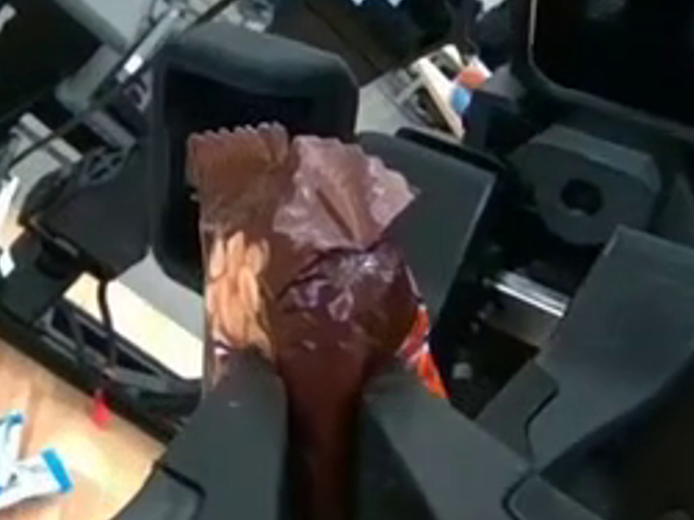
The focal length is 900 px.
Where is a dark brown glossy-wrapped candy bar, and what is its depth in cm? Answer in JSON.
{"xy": [308, 300], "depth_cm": 10.0}
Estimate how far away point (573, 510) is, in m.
0.068
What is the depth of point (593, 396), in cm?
12.1
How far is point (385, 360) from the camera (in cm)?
10.2
